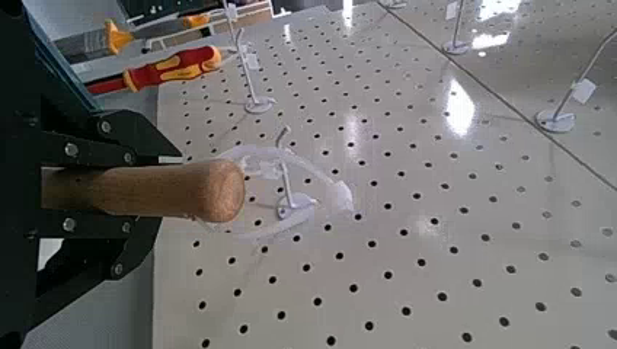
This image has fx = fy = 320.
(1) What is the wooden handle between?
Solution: Your gripper's black jaws
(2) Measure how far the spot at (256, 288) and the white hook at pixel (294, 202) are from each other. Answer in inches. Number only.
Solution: 3.3
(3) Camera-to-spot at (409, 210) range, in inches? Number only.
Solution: 11.0
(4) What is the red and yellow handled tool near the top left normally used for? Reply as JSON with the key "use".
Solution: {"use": "turning screws"}
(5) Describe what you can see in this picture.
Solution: Your black gripper holds a rounded wooden handle in front of a pale pegboard fitted with metal hooks, with some hand tools at the upper left.
